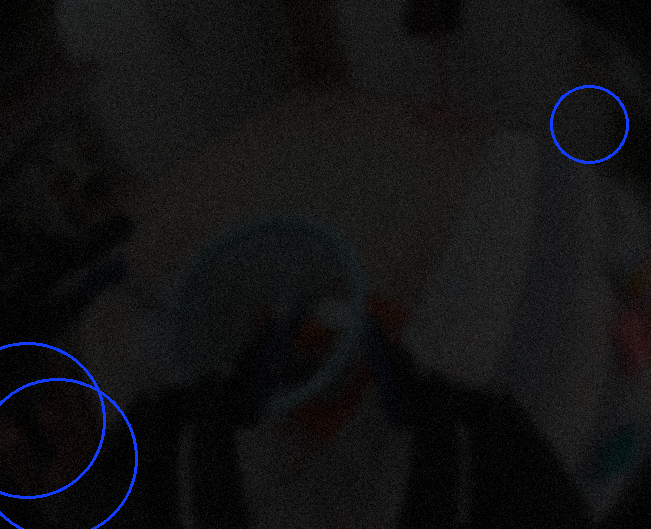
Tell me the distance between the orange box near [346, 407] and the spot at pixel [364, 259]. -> 39.4 cm
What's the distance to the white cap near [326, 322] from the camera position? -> 35.2 cm
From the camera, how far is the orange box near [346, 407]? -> 42.6 cm
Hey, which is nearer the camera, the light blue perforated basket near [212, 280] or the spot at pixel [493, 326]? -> the spot at pixel [493, 326]
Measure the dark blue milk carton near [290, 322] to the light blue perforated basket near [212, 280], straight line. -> 14.3 cm
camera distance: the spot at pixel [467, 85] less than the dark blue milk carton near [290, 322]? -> no
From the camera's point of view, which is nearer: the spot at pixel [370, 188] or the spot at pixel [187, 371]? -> the spot at pixel [187, 371]
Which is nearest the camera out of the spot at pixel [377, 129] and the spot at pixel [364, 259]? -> the spot at pixel [364, 259]
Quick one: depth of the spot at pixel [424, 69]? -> 106.3 cm
